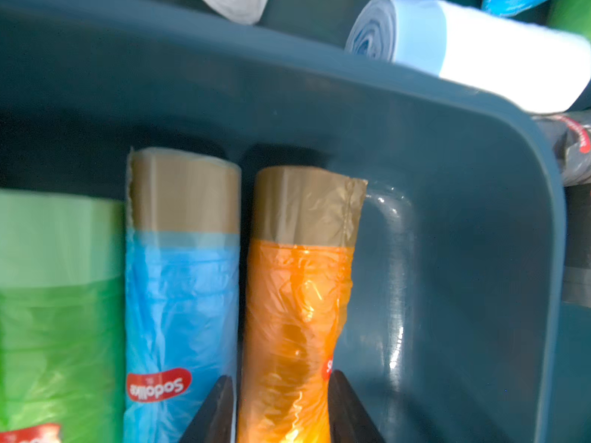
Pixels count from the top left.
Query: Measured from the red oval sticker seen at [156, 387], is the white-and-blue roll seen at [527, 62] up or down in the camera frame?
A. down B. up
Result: B.
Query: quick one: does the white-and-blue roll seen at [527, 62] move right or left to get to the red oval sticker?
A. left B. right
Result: A.
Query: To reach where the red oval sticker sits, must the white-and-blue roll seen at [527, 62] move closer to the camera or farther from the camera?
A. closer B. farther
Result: A.
